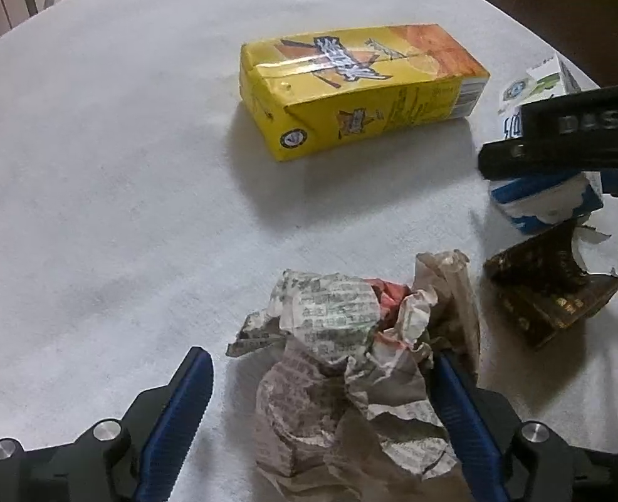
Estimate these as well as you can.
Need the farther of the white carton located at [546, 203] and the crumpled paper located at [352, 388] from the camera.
white carton

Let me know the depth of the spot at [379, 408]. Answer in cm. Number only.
8.7

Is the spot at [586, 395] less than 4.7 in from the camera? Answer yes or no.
No

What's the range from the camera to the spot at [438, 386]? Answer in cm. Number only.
10.0

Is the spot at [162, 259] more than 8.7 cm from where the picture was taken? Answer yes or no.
Yes

